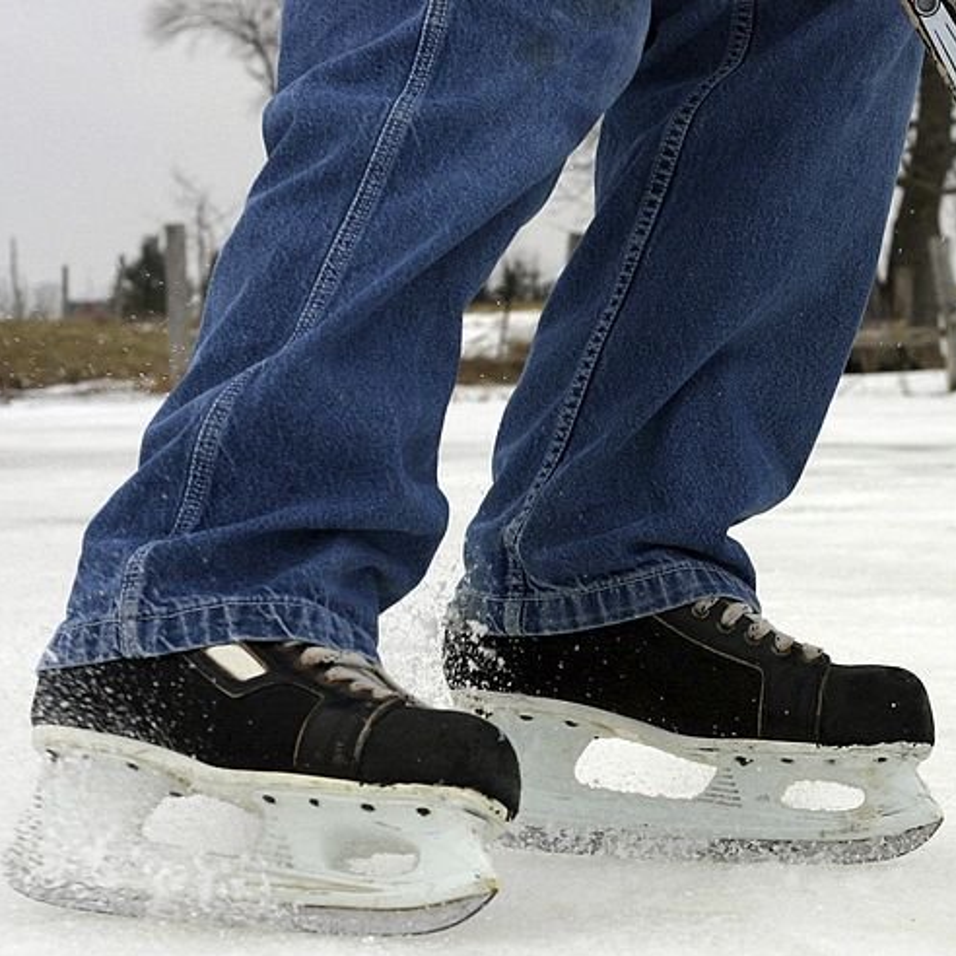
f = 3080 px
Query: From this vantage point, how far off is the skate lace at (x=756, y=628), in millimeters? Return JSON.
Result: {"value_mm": 2002}
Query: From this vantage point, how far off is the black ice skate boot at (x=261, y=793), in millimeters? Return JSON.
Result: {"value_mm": 1755}
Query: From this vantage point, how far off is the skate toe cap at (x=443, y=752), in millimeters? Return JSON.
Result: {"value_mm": 1724}
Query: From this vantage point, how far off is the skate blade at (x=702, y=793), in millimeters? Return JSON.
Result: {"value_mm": 2002}
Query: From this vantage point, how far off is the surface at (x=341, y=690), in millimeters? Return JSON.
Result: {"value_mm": 1759}
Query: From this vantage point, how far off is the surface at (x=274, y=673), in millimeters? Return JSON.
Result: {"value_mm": 1762}
